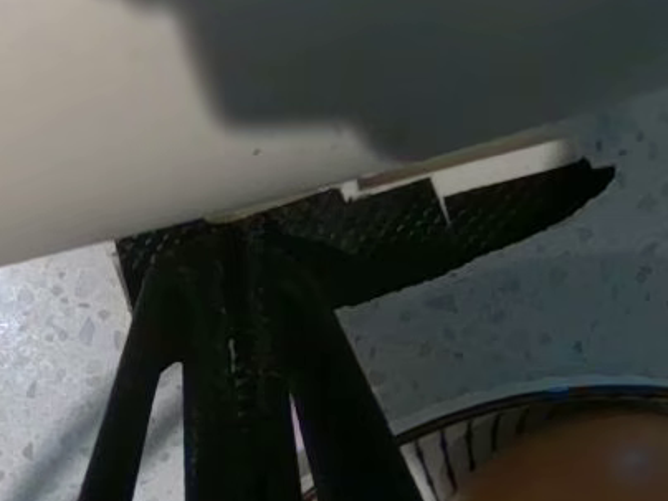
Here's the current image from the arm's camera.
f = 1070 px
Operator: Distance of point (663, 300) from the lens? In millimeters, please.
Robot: 246
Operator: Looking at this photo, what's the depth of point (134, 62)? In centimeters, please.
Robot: 6.4
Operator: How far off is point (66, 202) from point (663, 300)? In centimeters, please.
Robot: 19.5
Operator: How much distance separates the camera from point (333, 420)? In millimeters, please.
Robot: 98
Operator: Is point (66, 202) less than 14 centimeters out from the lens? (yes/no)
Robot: yes
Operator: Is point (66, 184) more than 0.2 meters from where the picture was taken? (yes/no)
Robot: no
